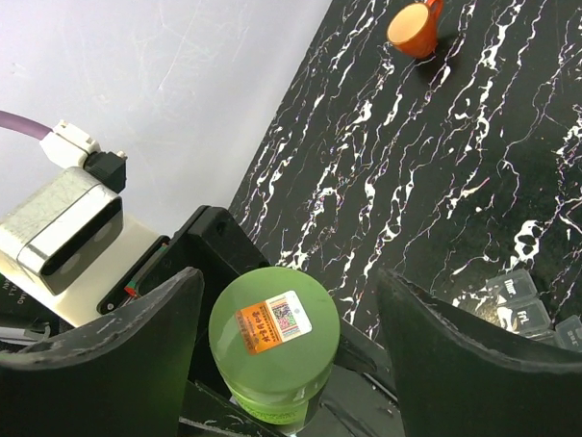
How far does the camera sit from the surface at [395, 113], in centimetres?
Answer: Its depth is about 55.4 cm.
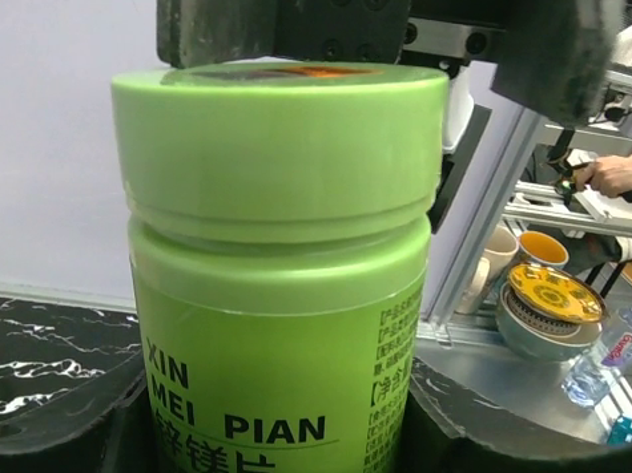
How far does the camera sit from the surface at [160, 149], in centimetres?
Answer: Its depth is about 6.7 cm.
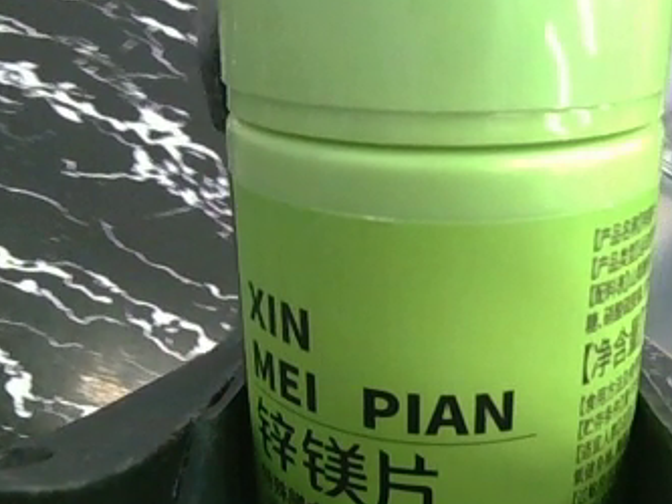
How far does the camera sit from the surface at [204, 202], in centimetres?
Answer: Its depth is about 50.9 cm.
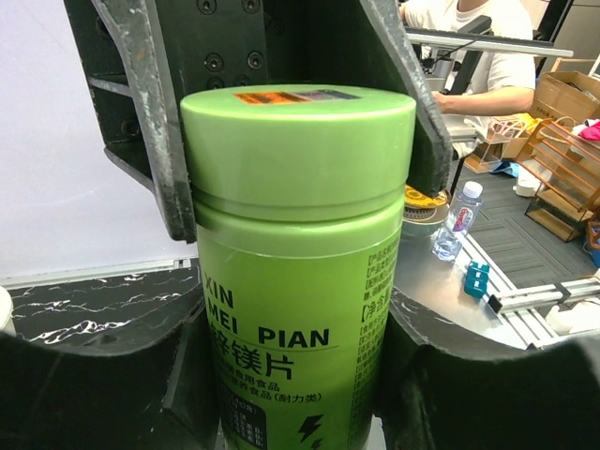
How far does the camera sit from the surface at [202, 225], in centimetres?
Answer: Its depth is about 7.7 cm.
